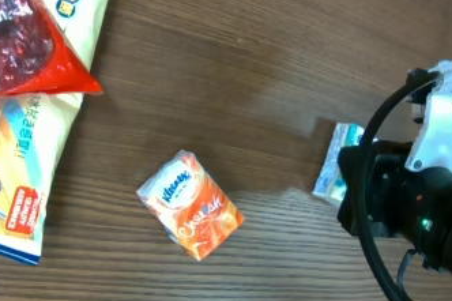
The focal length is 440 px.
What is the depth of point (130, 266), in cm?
35.2
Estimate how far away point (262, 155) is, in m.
0.39
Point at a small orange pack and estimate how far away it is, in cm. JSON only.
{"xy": [183, 196], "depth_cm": 32.9}
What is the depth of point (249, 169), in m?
0.39
